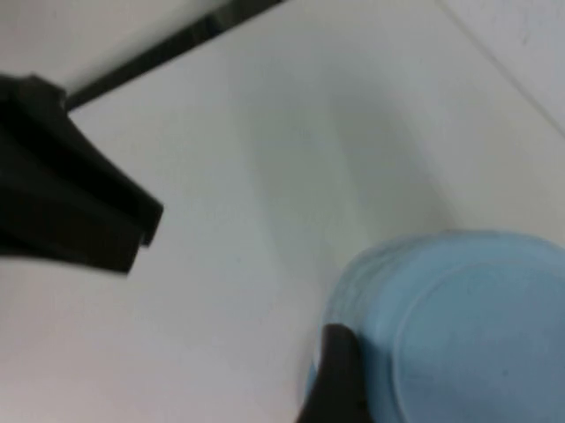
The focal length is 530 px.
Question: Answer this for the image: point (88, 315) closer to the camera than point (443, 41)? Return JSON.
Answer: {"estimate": true}

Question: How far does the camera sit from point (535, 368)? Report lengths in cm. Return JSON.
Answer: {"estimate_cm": 10.8}

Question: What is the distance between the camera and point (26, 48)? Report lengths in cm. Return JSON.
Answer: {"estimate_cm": 61.4}

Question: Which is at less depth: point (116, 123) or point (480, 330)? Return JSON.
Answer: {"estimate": "point (480, 330)"}

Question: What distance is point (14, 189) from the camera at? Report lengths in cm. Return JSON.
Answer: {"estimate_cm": 18.7}

